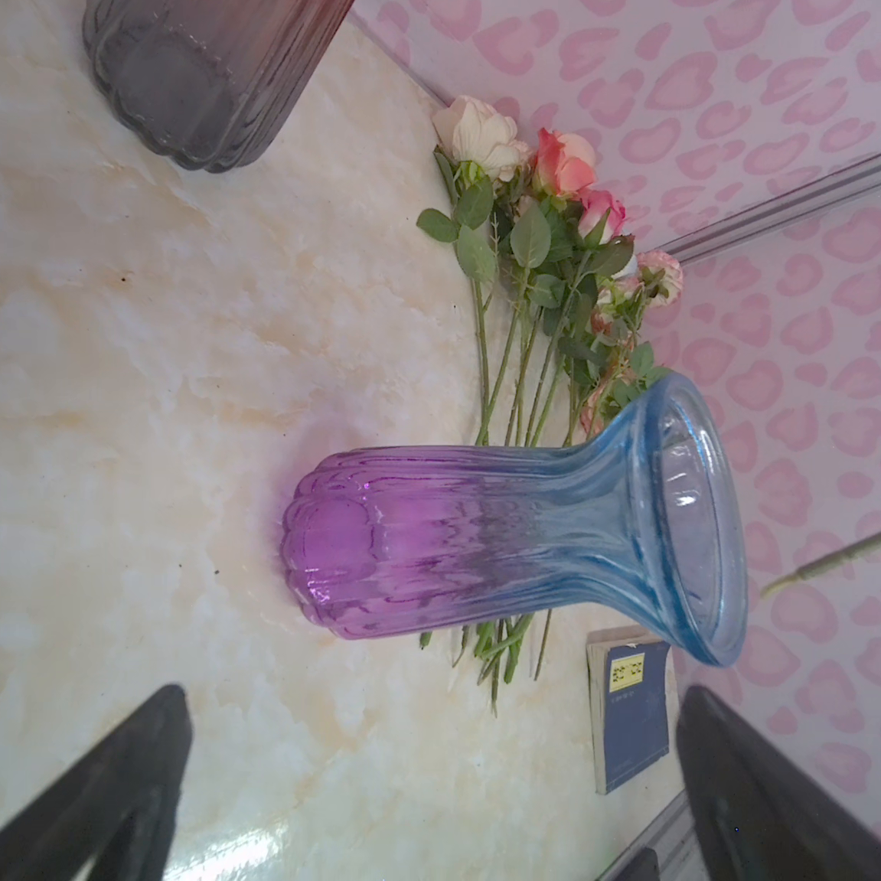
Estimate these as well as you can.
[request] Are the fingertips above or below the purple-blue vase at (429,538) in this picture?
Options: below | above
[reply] below
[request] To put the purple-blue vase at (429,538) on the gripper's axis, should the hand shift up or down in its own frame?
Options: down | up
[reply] down
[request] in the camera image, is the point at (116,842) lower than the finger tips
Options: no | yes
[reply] yes
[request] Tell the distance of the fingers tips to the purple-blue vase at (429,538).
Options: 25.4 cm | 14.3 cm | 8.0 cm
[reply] 14.3 cm
